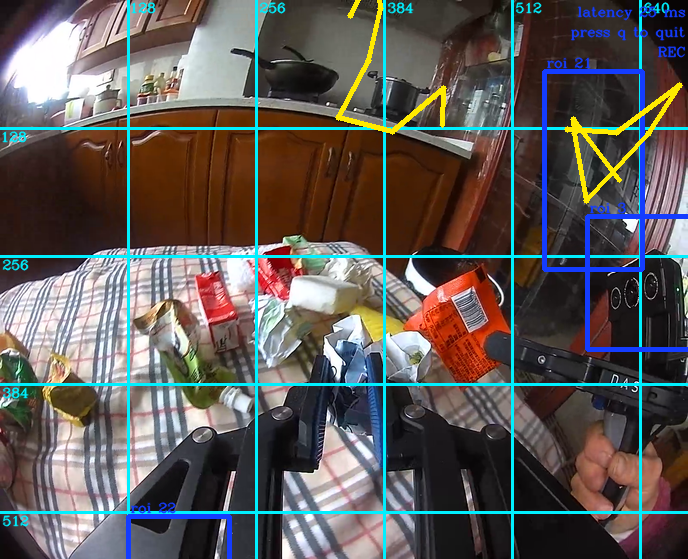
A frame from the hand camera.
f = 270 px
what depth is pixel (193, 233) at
Somewhere near 88.4 centimeters.
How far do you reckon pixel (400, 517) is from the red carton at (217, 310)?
approx 24.7 centimeters
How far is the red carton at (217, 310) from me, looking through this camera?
Somewhere near 24.1 centimeters.
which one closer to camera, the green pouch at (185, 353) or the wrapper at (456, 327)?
The nearer one is the wrapper.
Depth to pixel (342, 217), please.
The camera is 95.3 centimeters from pixel (342, 217).
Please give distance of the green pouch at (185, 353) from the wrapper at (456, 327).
Best guess: 21.8 centimeters.
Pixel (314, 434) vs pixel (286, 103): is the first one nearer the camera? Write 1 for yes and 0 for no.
1
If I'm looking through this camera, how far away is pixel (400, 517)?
14.7 centimeters.
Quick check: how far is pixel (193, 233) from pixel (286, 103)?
Around 58.6 centimeters.
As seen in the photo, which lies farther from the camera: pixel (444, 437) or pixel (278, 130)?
Pixel (278, 130) lies farther out.
